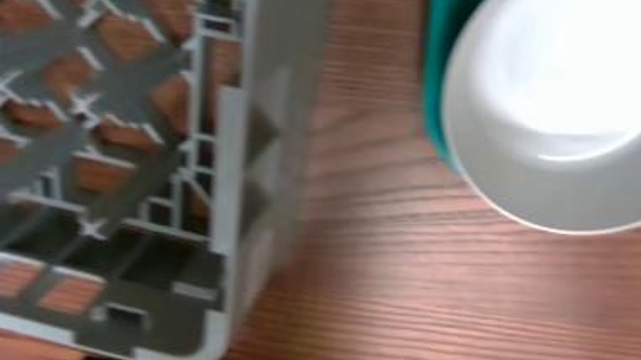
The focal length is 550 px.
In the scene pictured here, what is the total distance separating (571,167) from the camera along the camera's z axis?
265mm

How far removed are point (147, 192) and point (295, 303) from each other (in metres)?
0.11

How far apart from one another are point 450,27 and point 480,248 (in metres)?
0.12

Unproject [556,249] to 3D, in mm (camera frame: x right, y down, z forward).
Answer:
(132, 39, 296)

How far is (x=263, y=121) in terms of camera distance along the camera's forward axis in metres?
0.20

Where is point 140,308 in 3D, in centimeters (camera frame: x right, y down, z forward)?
(-7.5, 5.4, 23.0)

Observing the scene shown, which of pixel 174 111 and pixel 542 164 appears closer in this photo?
pixel 542 164

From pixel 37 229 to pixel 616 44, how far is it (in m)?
0.31

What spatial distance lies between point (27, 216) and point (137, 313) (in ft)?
0.42

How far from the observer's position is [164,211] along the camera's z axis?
0.33 m

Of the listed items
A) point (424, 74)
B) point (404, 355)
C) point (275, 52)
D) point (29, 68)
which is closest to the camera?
point (275, 52)

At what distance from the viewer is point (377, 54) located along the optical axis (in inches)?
10.64

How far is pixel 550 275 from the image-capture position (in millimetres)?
303

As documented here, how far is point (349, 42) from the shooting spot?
0.887ft

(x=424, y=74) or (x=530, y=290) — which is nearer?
(x=424, y=74)

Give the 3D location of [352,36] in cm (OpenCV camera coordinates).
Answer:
(1.6, -6.9, 26.9)

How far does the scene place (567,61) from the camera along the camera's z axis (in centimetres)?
25.0

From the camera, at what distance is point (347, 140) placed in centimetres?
29.3

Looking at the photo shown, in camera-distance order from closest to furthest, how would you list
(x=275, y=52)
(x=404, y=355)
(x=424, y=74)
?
(x=275, y=52) < (x=424, y=74) < (x=404, y=355)

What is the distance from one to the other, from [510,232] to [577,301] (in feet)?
0.20

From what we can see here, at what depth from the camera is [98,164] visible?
0.33 m

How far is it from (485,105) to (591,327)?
156 mm

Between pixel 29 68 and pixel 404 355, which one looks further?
pixel 404 355
